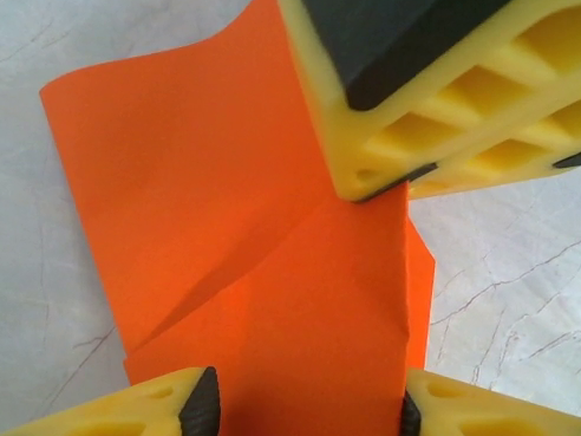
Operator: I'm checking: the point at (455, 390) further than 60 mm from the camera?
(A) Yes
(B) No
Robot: A
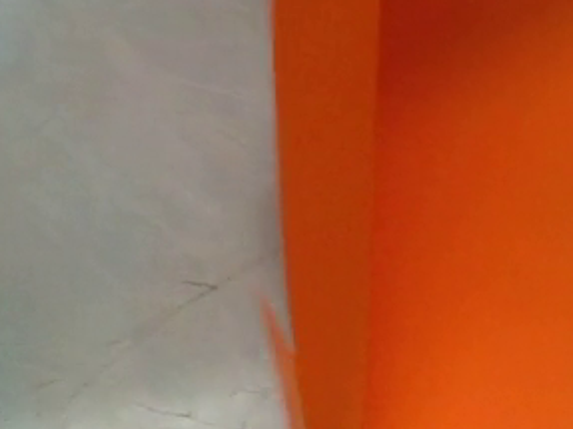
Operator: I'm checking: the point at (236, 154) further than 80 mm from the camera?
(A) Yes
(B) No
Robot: A
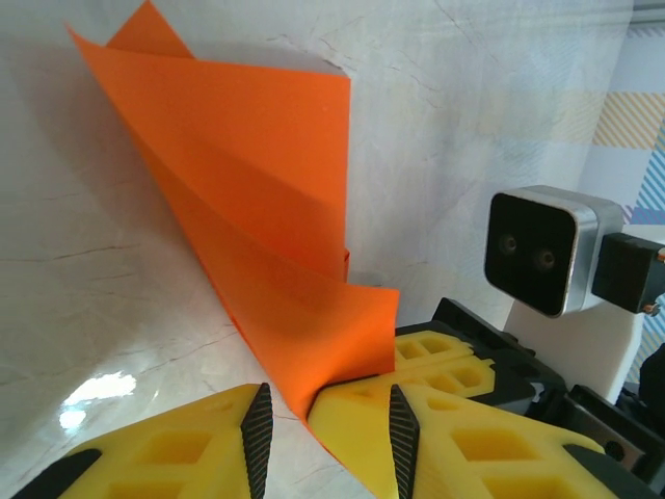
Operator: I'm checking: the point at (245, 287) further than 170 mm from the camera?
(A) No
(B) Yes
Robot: A
